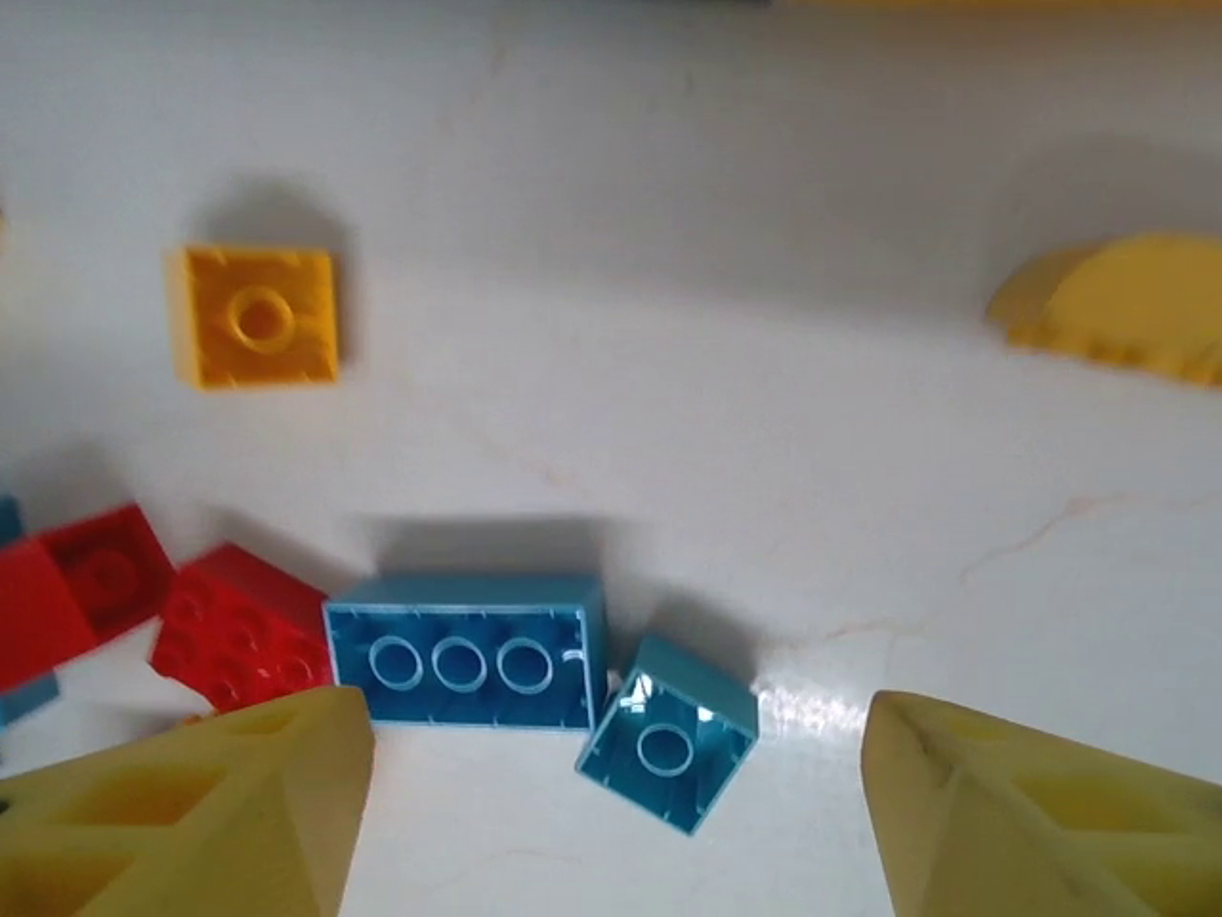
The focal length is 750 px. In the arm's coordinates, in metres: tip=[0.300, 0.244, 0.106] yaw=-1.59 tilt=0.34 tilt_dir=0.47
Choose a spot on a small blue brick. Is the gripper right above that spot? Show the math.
Small blue brick: at (667, 734)
Spot straight below the gripper: (677, 533)
Error right in the image ≈ 0.000 m
Error up in the image ≈ -0.045 m
Image right, in the arm's axes = (cos(yaw), sin(yaw)) = (cos(-1.59), sin(-1.59)) = (-0.019, -1.000)
Image up, in the arm's axes = (-sin(yaw), cos(yaw)) = (1.000, -0.019)
Move = error right × image right + error up × image up = 0.000 × (-0.019, -1.000) + (-0.045) × (1.000, -0.019) = (-0.045, 0.001) m
Target = tip + move = (0.300, 0.244) + (-0.045, 0.001) = (0.255, 0.245) m
Distance to move = √((-0.045)² + 0.001²) = 0.045 m
Lined up (within 0.02 m)? 0.045 ≥ 0.02, so no
